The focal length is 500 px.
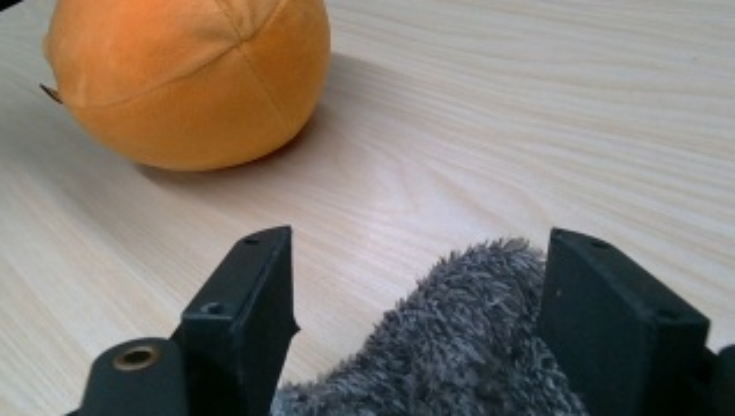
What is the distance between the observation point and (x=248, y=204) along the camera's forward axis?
238 mm

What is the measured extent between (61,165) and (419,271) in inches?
8.99

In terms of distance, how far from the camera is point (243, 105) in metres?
0.206

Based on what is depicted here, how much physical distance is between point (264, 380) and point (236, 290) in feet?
0.050

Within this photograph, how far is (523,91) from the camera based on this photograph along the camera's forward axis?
0.258 meters

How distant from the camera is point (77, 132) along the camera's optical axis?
0.317 meters

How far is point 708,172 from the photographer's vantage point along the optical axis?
198mm

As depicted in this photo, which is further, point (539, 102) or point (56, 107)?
point (56, 107)

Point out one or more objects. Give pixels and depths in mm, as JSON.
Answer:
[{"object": "cloth", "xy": [458, 410], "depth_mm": 111}]

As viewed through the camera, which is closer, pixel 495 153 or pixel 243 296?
pixel 243 296

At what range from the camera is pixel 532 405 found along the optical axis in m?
0.115

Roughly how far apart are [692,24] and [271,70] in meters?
0.228

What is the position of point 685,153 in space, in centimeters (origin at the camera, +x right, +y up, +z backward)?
(13.2, 2.2, -20.8)

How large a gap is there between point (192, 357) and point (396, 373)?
8.2 cm

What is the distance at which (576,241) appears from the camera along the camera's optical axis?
0.305 ft

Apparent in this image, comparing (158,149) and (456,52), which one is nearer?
(158,149)

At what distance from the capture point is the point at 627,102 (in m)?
0.237

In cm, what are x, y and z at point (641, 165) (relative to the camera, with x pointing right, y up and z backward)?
(11.4, 1.8, -20.8)
